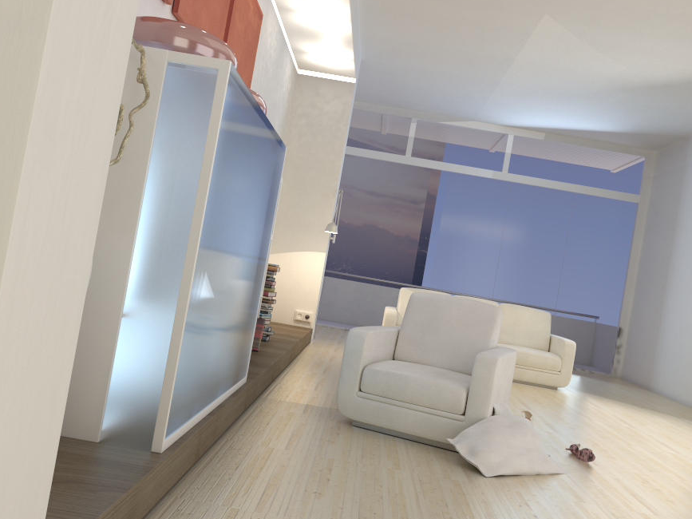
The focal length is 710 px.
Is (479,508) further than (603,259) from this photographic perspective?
No

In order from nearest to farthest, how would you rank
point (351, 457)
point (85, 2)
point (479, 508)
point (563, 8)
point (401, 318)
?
point (85, 2) < point (479, 508) < point (351, 457) < point (563, 8) < point (401, 318)

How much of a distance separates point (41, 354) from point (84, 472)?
0.96 m

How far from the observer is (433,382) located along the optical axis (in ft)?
13.2

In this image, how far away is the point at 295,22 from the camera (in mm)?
6975

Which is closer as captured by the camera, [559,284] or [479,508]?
[479,508]

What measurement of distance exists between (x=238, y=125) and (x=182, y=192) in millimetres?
446

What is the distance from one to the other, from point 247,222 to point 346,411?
1456mm

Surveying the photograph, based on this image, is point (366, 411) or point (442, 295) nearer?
point (366, 411)

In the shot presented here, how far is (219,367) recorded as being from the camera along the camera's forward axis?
3277mm

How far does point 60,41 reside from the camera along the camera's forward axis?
1.21m

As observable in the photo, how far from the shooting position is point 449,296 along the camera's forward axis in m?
4.74

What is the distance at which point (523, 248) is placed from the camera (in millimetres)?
11042

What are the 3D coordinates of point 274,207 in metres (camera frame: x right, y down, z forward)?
(-0.41, -0.30, 4.08)

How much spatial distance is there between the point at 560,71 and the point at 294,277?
12.9 ft

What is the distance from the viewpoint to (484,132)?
11.4 m

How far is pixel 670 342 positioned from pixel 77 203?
30.7ft

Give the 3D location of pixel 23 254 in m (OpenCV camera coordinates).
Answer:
(-0.55, -0.01, 1.21)

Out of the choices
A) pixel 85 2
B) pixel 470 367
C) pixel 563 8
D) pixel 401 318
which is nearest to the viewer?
pixel 85 2

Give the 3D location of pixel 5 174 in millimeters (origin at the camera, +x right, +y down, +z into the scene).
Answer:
(-552, -138, 1161)

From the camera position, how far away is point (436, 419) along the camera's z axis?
158 inches

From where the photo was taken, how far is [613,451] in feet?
15.7

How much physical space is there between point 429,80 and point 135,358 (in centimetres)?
756
